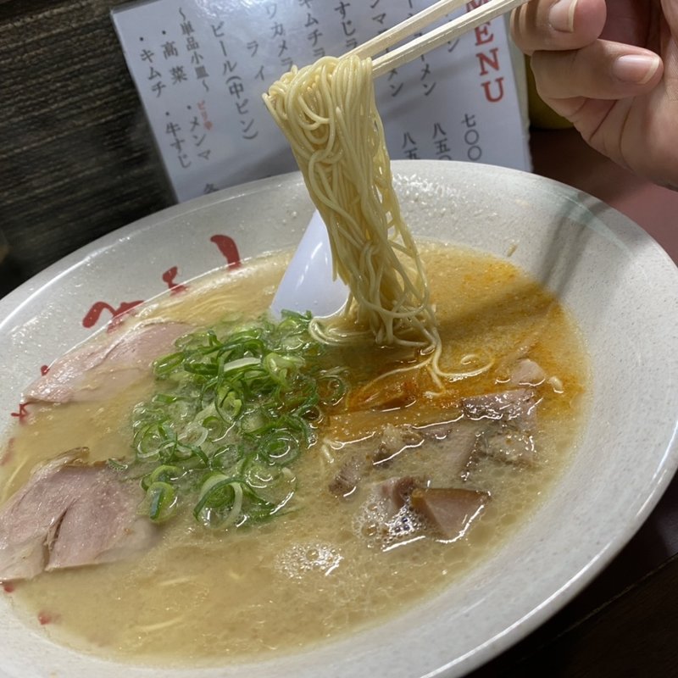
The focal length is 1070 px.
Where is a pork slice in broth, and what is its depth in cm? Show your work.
Location: (107, 364)
Edges: (25, 401), (191, 326)
Span in the image = √((191 - 25)² + (401 - 326)²) = 182 px
True span ≈ 6.0 cm
Distance from the camera = focal length × true span / span in the image = 1070 × 6.0 / 182 = 35.3 cm
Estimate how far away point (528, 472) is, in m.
0.276
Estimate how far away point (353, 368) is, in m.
0.327
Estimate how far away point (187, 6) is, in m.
0.361
